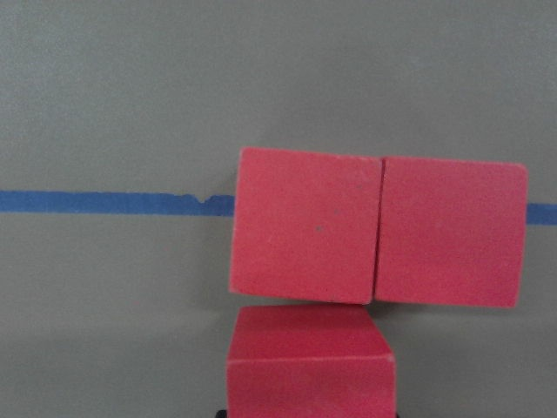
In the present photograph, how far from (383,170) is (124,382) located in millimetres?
153

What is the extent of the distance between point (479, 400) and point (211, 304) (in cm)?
13.6

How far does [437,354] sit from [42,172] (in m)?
0.202

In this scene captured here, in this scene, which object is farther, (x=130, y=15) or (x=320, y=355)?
(x=130, y=15)

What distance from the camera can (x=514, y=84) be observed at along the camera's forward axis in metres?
0.186

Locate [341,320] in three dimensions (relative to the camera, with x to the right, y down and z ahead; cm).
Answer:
(2.3, 4.1, 14.9)

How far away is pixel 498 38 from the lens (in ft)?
0.605

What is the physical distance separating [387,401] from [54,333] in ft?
0.501

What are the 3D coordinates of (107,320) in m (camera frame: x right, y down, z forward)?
(-0.080, 0.051, 0.188)

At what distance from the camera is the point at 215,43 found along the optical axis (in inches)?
7.20

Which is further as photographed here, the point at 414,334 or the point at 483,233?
the point at 414,334

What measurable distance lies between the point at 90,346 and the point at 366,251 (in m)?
0.137

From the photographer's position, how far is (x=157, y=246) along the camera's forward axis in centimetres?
18.7

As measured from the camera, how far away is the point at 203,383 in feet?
0.626

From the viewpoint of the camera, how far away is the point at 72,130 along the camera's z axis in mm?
183

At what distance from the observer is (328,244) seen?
139mm

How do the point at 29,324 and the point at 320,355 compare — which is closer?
the point at 320,355

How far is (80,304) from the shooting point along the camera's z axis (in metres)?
0.187

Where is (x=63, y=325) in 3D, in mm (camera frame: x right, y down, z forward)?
(-100, 53, 188)

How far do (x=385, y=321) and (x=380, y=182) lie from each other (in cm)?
8.1

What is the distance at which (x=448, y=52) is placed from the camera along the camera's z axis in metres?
0.185
